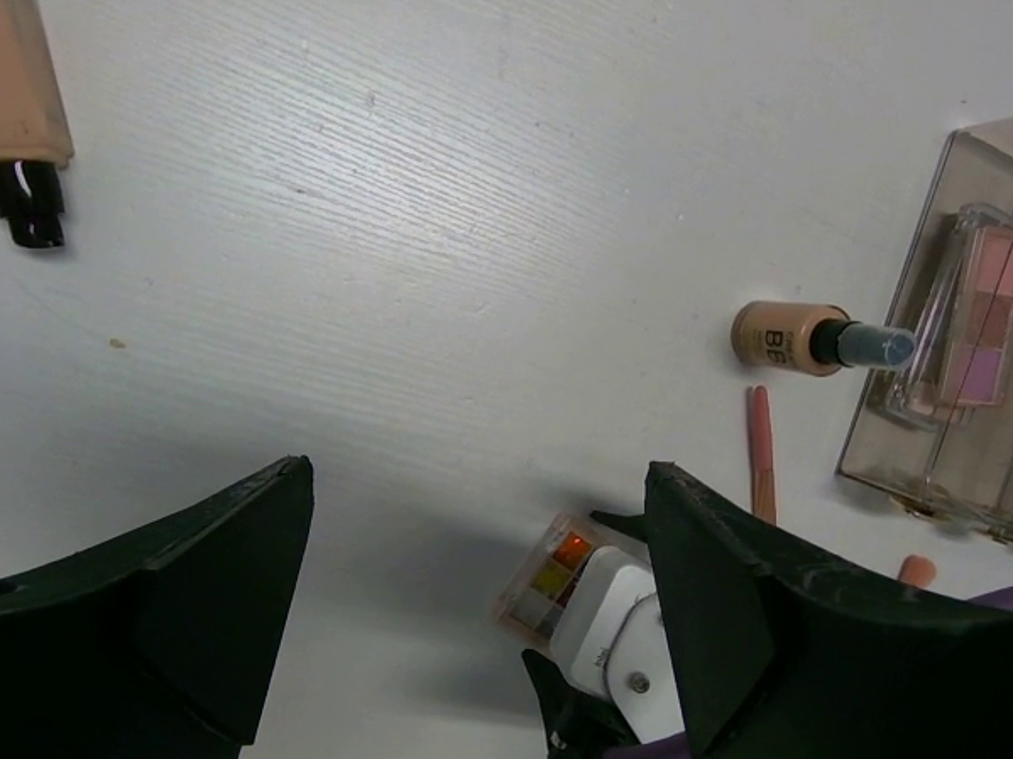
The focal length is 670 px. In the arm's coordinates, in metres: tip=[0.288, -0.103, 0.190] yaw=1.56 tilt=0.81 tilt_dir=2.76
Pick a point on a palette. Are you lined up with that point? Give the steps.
Palette: at (998, 252)
Where the gripper would land, going straight down: (358, 383)
Error right in the image ≈ 0.360 m
Error up in the image ≈ 0.068 m
Image right, in the arm's axes = (cos(yaw), sin(yaw)) = (cos(1.56), sin(1.56)) = (0.011, 1.000)
Image up, in the arm's axes = (-sin(yaw), cos(yaw)) = (-1.000, 0.011)
Move = error right * image right + error up * image up = 0.360 * (0.011, 1.000) + 0.068 * (-1.000, 0.011) = (-0.064, 0.361) m
New position = tip + move = (0.288, -0.103) + (-0.064, 0.361) = (0.224, 0.258) m
Distance to move = sqrt((-0.064)^2 + 0.361^2) = 0.367 m
Lined up (within 0.02 m)? 0.367 >= 0.02, so no
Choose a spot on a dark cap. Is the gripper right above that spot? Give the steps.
Dark cap: at (26, 188)
Where the gripper would land, going straight down: (358, 383)
Error right in the image ≈ -0.123 m
Error up in the image ≈ 0.081 m
Image right, in the arm's axes = (cos(yaw), sin(yaw)) = (cos(1.56), sin(1.56)) = (0.011, 1.000)
Image up, in the arm's axes = (-sin(yaw), cos(yaw)) = (-1.000, 0.011)
Move = error right * image right + error up * image up = -0.123 * (0.011, 1.000) + 0.081 * (-1.000, 0.011) = (-0.082, -0.122) m
New position = tip + move = (0.288, -0.103) + (-0.082, -0.122) = (0.206, -0.225) m
Distance to move = sqrt((-0.082)^2 + (-0.122)^2) = 0.147 m
Lined up (within 0.02 m)? 0.147 >= 0.02, so no
